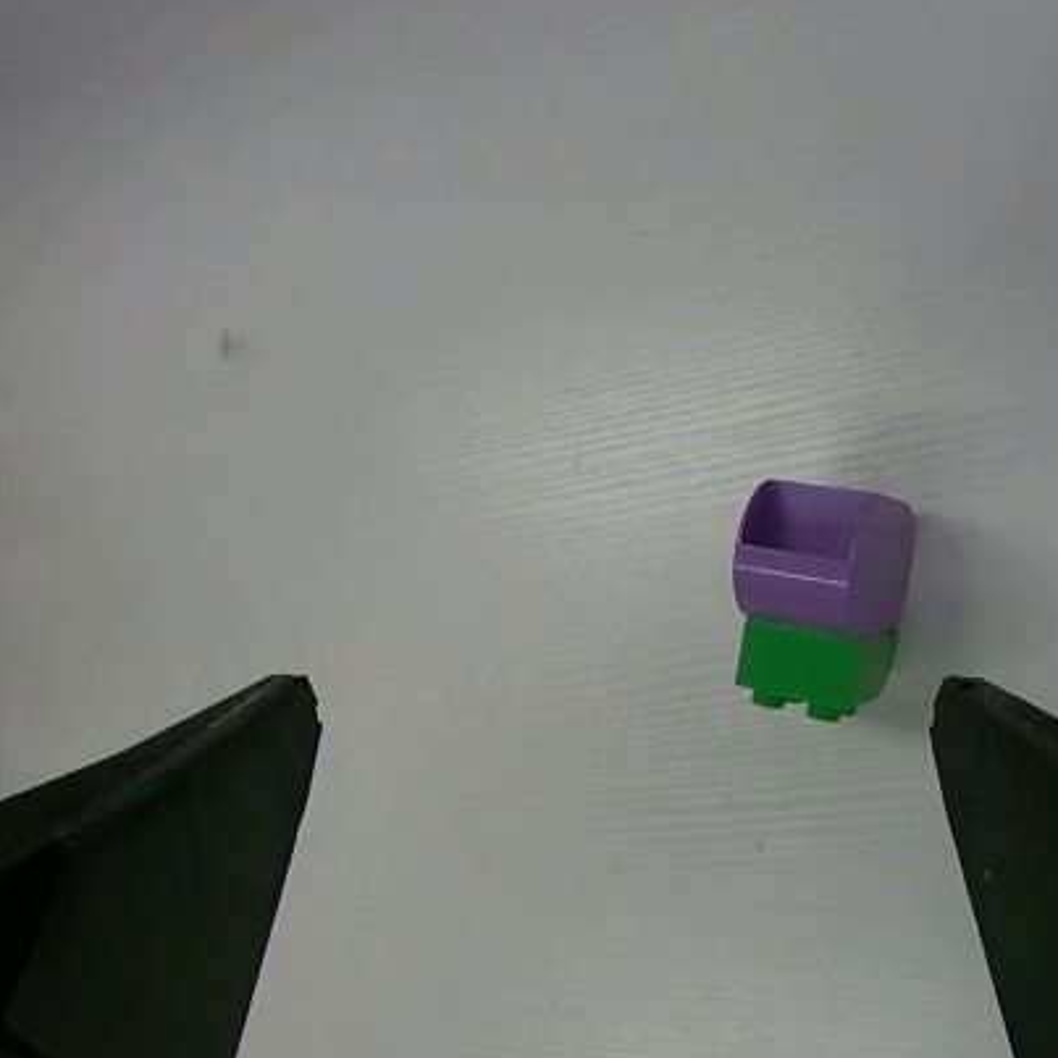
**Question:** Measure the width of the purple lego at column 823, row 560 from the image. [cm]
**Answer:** 3.6 cm

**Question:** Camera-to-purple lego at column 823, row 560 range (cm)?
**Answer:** Approximately 25.5 cm.

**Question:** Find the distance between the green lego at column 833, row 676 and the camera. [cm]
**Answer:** The green lego at column 833, row 676 sits about 26.9 cm away.

